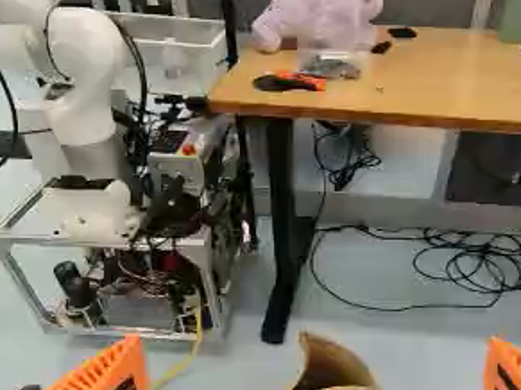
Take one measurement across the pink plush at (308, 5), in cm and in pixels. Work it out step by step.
Real size ≈ 26.4 cm
Edges: (267, 5), (382, 5)
Size in the image = 382 - 267 = 115 px
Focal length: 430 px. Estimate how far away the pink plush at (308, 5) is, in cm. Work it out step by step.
Depth = focal length · real size / size in the image = 430 · 26.4 / 115 = 98.7 cm
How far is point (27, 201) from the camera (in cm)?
97.2
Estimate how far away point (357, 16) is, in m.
0.919
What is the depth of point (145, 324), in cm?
123.1
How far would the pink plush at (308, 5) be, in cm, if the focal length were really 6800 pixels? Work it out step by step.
Depth = focal length · real size / size in the image = 6800 · 26.4 / 115 = 1561.0 cm
